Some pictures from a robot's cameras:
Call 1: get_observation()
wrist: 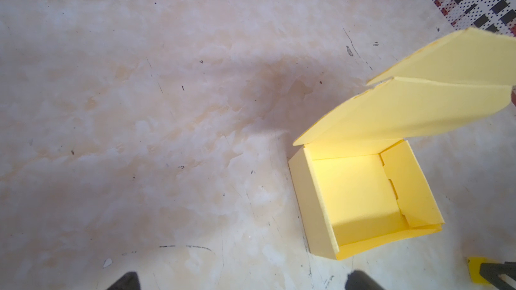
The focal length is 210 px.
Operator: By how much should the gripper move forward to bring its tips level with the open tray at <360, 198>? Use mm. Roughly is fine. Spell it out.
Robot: One hundred sixty-two millimetres
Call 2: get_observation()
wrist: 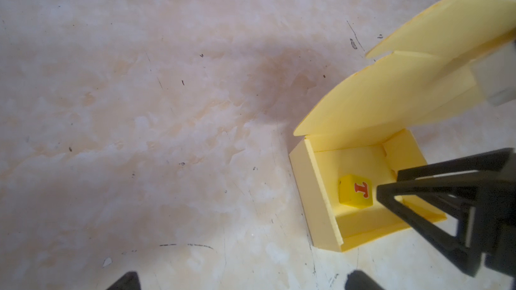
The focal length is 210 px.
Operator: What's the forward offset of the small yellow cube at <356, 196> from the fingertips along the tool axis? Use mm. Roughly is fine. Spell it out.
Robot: One hundred thirty-three millimetres
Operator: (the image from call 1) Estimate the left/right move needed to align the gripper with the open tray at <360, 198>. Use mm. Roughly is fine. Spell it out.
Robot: Right: one hundred fifty-one millimetres
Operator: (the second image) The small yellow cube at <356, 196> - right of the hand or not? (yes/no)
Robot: Yes
